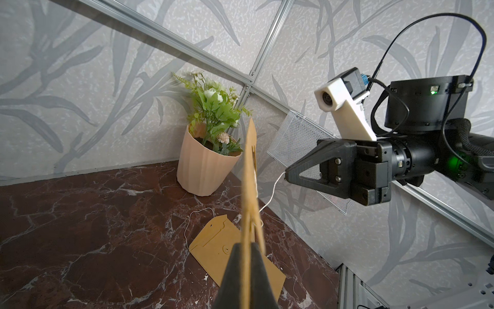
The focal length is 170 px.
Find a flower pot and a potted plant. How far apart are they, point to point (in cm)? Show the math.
Flower pot: pixel (204, 168), depth ≈ 53.1 cm
Potted plant: pixel (210, 151), depth ≈ 50.3 cm
Offset across the image ≈ 5.1 cm
Depth offset = 53.1 - 50.3 = 2.8 cm
Total distance = √(offset across the image² + depth offset²) = √(5.1² + 2.8²) = 5.8 cm
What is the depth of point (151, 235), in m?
0.419
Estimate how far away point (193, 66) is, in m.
0.583
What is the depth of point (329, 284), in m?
0.566
